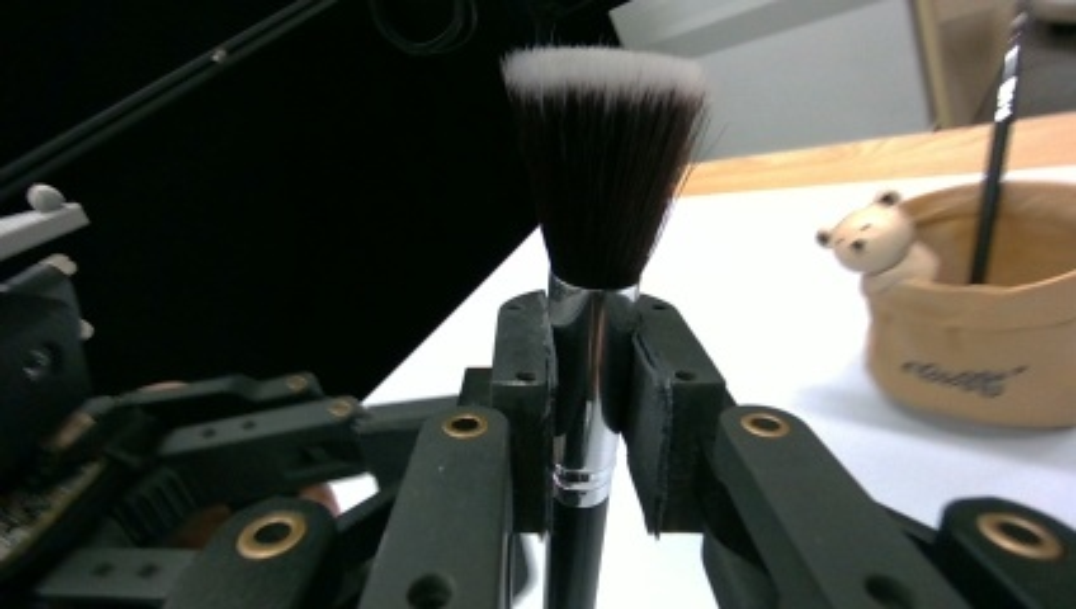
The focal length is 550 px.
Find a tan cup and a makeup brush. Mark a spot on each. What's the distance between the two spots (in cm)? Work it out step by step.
Tan cup: at (970, 343), depth ≈ 19.8 cm
Makeup brush: at (607, 102), depth ≈ 7.1 cm
Difference across the image ≈ 15.4 cm
Depth difference = 19.8 - 7.1 = 12.7 cm
Straight-line distance = sqrt(difference across the image^2 + depth difference^2) = sqrt(15.4^2 + 12.7^2) = 20.0 cm
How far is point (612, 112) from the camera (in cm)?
7.1
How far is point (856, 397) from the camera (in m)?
0.265
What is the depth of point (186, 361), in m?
1.040
